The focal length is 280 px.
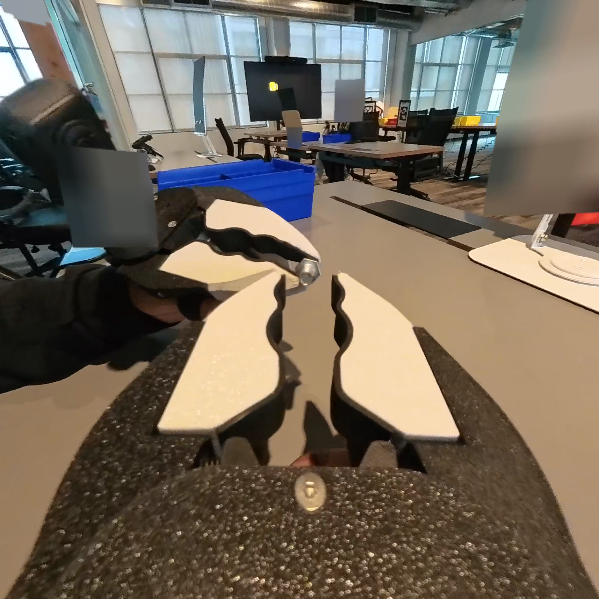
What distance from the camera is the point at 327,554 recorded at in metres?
0.04

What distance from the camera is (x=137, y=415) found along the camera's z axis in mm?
66

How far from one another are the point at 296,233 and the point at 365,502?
14.8 cm

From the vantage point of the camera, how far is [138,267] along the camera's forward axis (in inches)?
7.27

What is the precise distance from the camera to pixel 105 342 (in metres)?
0.27

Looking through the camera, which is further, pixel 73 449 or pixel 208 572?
pixel 73 449

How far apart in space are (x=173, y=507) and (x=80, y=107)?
0.19m

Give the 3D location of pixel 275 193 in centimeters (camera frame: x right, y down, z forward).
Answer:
(-4.5, -20.9, 54.7)

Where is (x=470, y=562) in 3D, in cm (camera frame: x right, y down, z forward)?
(2.5, 3.8, 4.1)

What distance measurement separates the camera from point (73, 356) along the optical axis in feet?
0.89

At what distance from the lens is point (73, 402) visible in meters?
0.24

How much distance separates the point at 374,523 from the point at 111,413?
6.0cm

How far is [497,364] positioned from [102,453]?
0.28 meters

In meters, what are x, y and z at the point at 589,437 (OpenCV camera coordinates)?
(0.197, 0.093, 0.186)

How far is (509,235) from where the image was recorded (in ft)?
1.56

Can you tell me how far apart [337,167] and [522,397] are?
11.736ft

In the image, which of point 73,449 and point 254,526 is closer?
point 254,526

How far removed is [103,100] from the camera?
488.5 centimetres

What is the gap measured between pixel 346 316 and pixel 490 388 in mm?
201

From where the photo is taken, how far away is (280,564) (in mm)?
42
